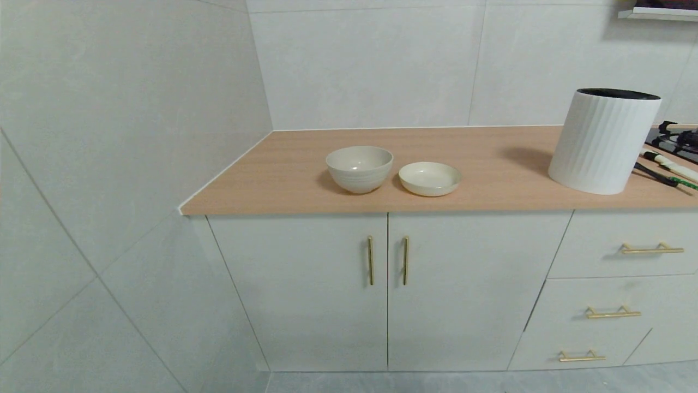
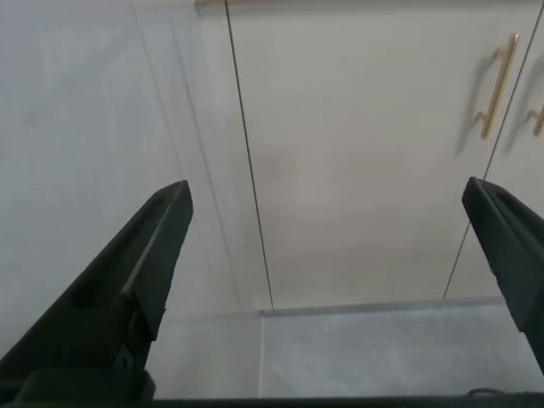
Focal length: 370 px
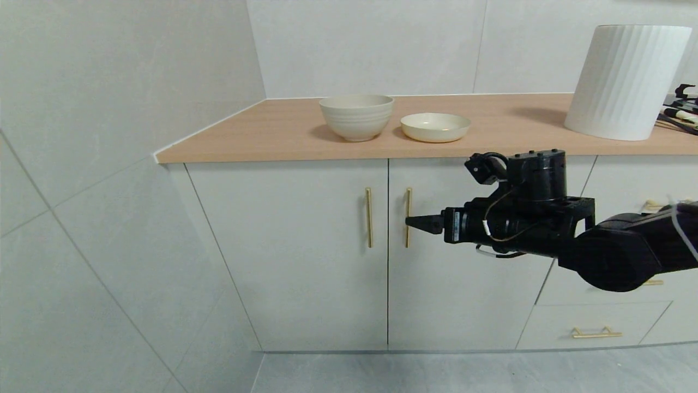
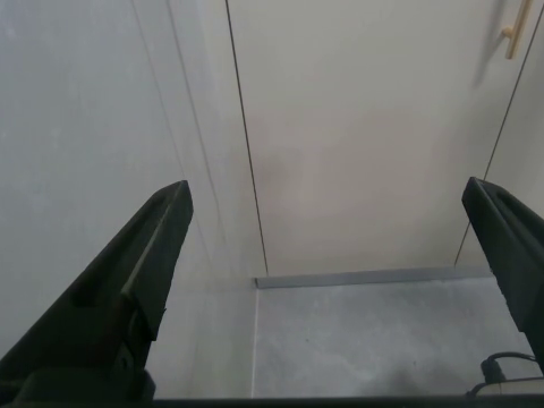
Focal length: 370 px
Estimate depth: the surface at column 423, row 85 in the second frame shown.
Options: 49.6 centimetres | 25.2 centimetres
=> 49.6 centimetres
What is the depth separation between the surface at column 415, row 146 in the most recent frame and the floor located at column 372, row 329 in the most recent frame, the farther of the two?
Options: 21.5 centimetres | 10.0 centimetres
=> 21.5 centimetres
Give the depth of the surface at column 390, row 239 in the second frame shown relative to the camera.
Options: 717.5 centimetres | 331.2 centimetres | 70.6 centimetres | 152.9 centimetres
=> 70.6 centimetres
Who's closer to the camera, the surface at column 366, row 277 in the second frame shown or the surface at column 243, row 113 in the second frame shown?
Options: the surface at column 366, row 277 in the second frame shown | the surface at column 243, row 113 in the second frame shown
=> the surface at column 243, row 113 in the second frame shown
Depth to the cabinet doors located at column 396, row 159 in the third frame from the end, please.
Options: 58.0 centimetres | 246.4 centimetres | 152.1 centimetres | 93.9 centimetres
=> 58.0 centimetres
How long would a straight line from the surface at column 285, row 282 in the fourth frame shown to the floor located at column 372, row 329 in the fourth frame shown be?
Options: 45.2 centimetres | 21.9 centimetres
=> 21.9 centimetres
